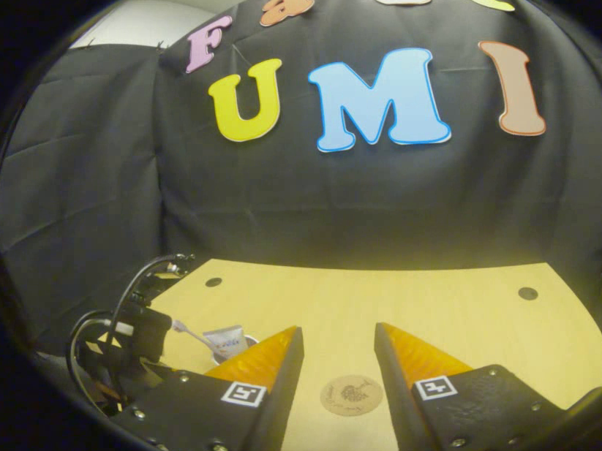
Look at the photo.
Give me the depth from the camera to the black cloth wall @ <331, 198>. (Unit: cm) I'd estimate 65.4 centimeters.
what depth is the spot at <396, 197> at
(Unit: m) I'd estimate 0.551 meters.
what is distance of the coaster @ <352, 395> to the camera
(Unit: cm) Depth: 24.1 centimeters.
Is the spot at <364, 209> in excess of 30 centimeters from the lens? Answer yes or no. Yes
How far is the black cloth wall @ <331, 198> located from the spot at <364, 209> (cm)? Best guess: 10.2 centimeters.
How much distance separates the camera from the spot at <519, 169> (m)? Estimated at 0.348 meters.
